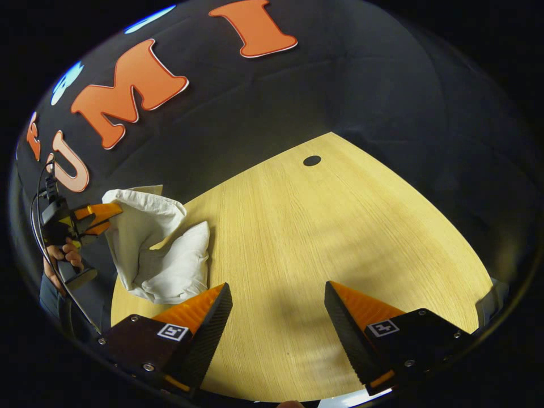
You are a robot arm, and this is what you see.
> What is the true 3D distance from the spot at pixel (x=276, y=175) to the spot at pixel (x=395, y=259)? In inches, please. Format: JSON
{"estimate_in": 15.2}
> The spot at pixel (x=416, y=146) and the spot at pixel (x=395, y=259): which of them is farther from the lens? Format: JSON
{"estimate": "spot at pixel (x=416, y=146)"}
> Please report the distance between the lens and the spot at pixel (x=266, y=269). In inches, please. Format: JSON
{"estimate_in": 12.2}
> what depth is the spot at pixel (x=414, y=289) at
In inches, please. Format: JSON
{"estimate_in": 6.5}
> I'm checking: the spot at pixel (x=253, y=119) further than 30in from the camera? Format: JSON
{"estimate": false}
> Is the spot at pixel (x=276, y=175) or is the spot at pixel (x=348, y=259) the farther one from the camera? Format: JSON
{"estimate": "spot at pixel (x=276, y=175)"}
> If you stretched a string from the spot at pixel (x=416, y=146) straight to the spot at pixel (x=348, y=259), how long would it be? In inches, please. Format: JSON
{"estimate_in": 18.7}
